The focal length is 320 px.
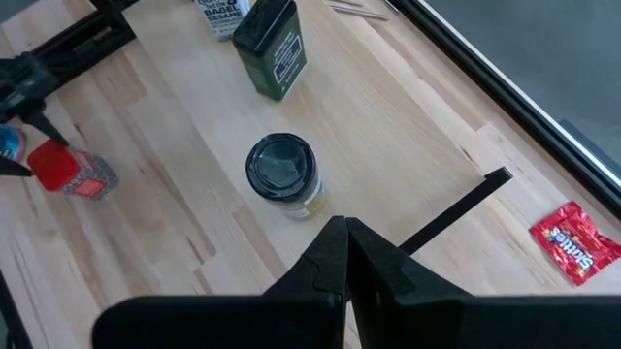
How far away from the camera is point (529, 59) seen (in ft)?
4.283

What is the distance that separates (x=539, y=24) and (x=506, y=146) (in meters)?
1.292

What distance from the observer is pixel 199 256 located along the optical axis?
43.6cm

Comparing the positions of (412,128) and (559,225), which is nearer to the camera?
(412,128)

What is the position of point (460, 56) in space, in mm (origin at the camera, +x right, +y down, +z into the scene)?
(215, -179, 466)

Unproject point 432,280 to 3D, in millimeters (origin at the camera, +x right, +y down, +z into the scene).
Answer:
(23, 21, 63)

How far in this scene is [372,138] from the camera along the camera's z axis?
0.303 metres

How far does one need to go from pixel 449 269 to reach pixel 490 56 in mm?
1248

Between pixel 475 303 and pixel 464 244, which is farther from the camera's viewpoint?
pixel 464 244

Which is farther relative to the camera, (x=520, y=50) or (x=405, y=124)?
(x=520, y=50)

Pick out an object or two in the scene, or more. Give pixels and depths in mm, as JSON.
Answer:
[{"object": "dark-lidded jar", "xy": [281, 169], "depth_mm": 200}]

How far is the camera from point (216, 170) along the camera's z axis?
0.465 m

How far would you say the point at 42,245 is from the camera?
45.7 cm

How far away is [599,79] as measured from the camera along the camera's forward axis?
1261 mm

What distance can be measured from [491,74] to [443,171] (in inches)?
10.34

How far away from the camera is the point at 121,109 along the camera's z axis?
0.504m

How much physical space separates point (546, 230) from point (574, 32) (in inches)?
54.67

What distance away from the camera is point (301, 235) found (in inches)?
11.24
